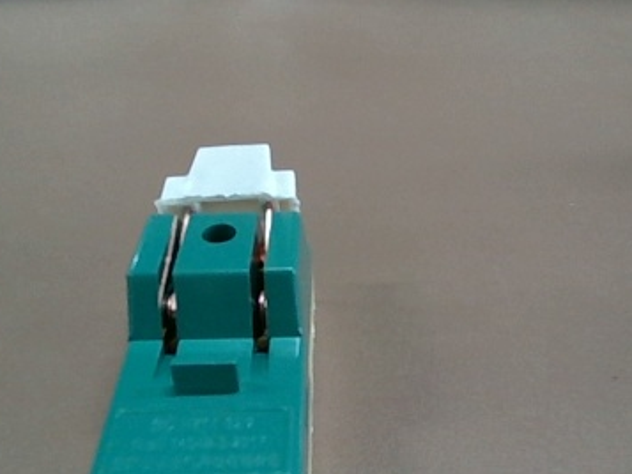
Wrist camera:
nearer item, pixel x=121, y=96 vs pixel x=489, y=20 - pixel x=121, y=96
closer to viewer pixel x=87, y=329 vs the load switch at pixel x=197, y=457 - the load switch at pixel x=197, y=457
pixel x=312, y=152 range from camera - 31.3 centimetres
